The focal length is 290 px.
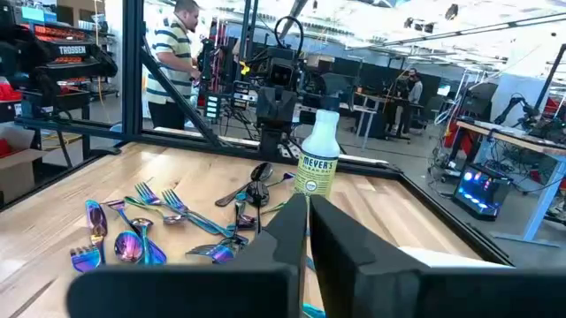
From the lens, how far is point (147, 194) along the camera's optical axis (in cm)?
48.1

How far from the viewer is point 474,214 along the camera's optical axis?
319.9cm

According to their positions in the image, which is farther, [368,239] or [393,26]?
[393,26]

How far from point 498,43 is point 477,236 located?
16.832ft

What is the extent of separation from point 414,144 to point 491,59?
186.3 centimetres

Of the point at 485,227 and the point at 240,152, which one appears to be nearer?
the point at 240,152

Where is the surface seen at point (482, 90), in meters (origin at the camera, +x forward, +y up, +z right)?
(3.674, 0.866, 2.580)

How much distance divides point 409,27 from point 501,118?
7.455 feet

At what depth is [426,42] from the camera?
15.752 feet

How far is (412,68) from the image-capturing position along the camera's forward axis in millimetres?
4978

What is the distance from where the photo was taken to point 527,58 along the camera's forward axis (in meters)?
3.848

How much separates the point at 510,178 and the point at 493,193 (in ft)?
0.828

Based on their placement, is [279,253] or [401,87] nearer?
[279,253]

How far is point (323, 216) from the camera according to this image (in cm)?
8.5

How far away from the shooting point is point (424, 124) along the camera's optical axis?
5.158m

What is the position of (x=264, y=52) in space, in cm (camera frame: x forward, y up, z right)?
(60.9, 22.3, -3.6)

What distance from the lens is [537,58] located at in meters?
3.726
